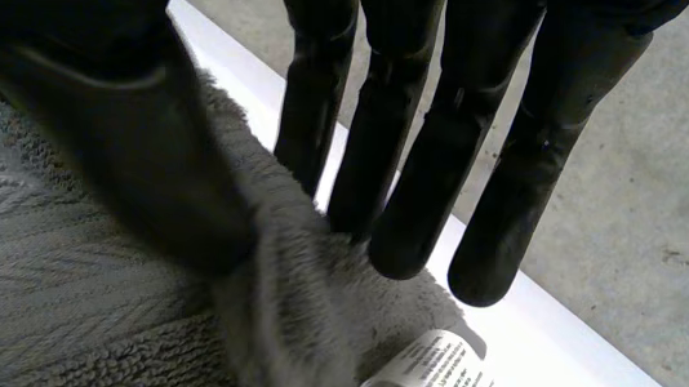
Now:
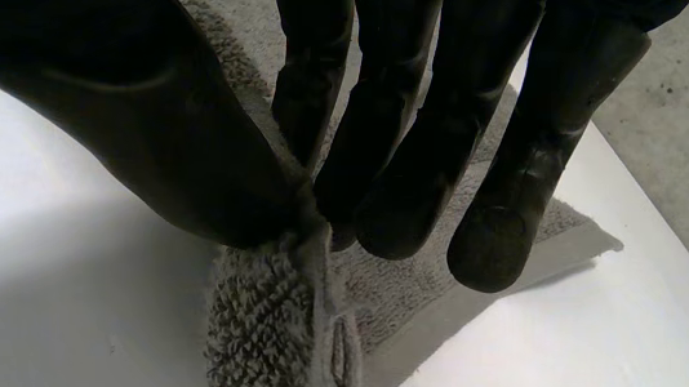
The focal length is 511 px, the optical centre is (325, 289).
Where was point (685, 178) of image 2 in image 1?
[538, 235]
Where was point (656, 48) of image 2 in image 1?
hidden
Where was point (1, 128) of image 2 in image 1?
out of view
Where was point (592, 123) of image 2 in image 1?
hidden
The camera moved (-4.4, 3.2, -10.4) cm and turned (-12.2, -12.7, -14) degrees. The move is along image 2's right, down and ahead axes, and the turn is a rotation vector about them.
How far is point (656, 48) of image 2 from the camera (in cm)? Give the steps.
Same point in image 1: hidden, so can't triangulate
Depth by eye ≈ 55.4 cm
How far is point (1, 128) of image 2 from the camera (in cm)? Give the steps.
Same point in image 1: out of view, so can't triangulate
Depth by eye ≈ 15.6 cm
